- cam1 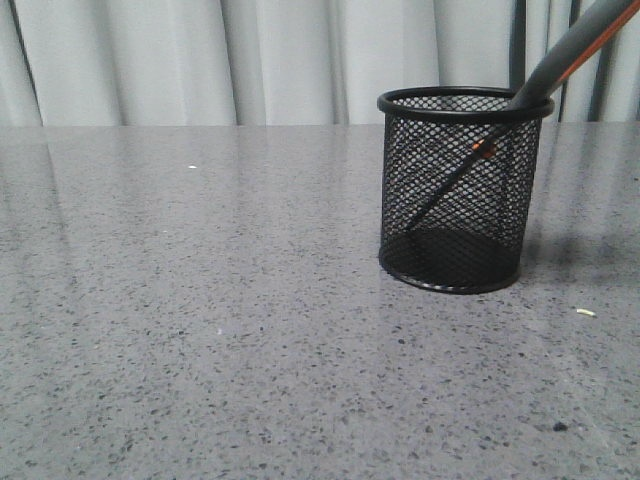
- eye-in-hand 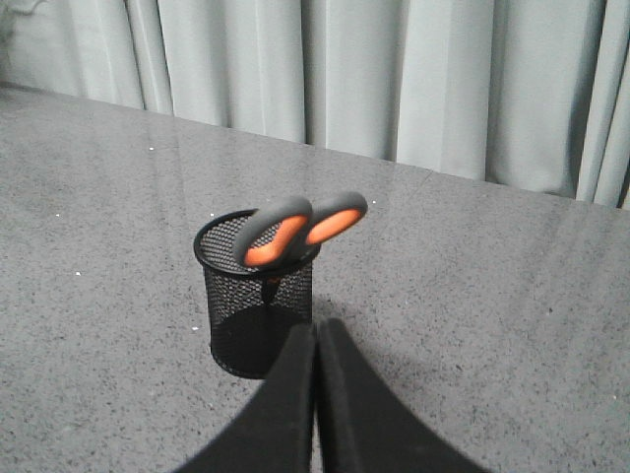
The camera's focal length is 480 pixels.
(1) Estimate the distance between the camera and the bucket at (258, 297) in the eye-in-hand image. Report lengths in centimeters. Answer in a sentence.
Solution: The camera sees the bucket at (258, 297) in the eye-in-hand image at a depth of 32.8 centimetres.
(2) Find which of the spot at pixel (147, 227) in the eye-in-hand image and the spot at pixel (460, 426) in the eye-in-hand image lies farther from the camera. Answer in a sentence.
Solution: Looking at the spot at pixel (147, 227) in the eye-in-hand image and the spot at pixel (460, 426) in the eye-in-hand image, the one further back is the spot at pixel (147, 227) in the eye-in-hand image.
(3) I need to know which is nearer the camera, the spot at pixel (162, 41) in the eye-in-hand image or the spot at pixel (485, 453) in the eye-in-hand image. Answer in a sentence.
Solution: The spot at pixel (162, 41) in the eye-in-hand image and the spot at pixel (485, 453) in the eye-in-hand image differ in depth, and the closer of them is the spot at pixel (485, 453) in the eye-in-hand image.
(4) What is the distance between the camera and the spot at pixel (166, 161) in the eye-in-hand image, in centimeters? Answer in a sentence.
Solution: The spot at pixel (166, 161) in the eye-in-hand image has a depth from the camera of 70.7 centimetres.
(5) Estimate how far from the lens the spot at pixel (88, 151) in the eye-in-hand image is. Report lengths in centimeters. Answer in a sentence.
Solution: The spot at pixel (88, 151) in the eye-in-hand image appears at a camera distance of 73.2 centimetres.
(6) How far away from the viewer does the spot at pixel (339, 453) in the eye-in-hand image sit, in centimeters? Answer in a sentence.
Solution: Seen from the camera, the spot at pixel (339, 453) in the eye-in-hand image lies at a depth of 6.7 centimetres.
